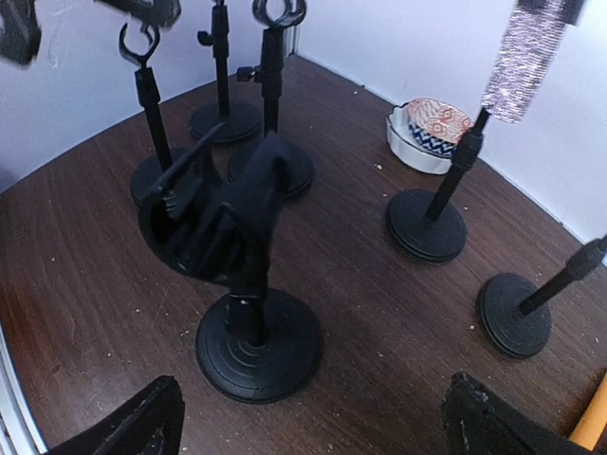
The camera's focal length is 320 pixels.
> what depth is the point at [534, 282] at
0.352 metres
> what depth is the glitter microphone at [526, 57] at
0.159 metres
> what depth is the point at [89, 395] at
0.225 metres
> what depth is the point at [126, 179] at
0.390 metres
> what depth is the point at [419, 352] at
0.290 metres
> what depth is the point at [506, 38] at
0.168 metres
